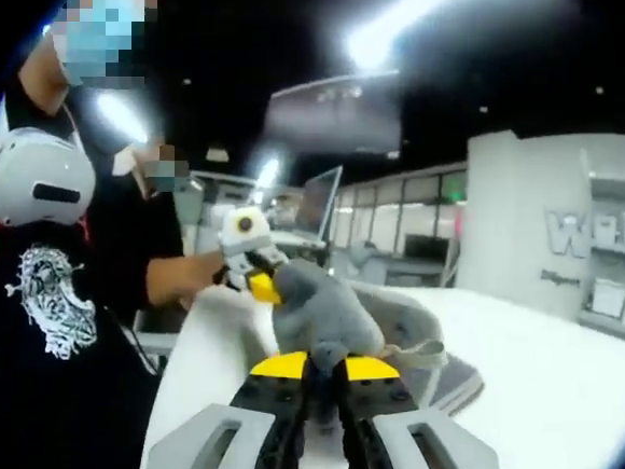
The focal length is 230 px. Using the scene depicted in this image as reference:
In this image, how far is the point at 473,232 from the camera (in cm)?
227.8

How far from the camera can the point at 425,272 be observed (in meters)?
2.435

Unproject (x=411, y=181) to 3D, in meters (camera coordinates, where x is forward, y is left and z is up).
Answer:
(4.206, -1.963, 1.085)

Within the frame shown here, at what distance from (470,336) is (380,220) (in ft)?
15.155

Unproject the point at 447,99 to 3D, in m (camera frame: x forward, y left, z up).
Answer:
(2.005, -1.566, 1.631)

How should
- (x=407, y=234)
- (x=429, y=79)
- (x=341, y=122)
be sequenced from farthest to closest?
1. (x=407, y=234)
2. (x=429, y=79)
3. (x=341, y=122)

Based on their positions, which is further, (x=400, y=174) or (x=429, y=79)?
(x=400, y=174)

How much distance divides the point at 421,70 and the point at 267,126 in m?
1.935

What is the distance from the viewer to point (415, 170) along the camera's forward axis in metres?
4.073

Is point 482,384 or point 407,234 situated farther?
point 407,234

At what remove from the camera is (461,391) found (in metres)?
0.162

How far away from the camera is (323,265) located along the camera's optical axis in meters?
0.887

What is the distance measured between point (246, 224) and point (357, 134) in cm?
53.4

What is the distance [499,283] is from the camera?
1.917 m

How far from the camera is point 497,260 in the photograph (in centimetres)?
198.0

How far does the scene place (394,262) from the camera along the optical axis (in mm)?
2284

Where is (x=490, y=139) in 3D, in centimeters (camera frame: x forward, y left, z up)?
(208.0, -225.8, 127.4)

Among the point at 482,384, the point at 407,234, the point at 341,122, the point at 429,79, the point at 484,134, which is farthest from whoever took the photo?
the point at 407,234

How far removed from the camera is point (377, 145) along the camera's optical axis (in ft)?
2.130

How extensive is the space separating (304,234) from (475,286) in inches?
96.92

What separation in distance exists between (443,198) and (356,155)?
3550 mm

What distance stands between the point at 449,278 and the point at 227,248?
9.284ft

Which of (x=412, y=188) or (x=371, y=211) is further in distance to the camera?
(x=371, y=211)
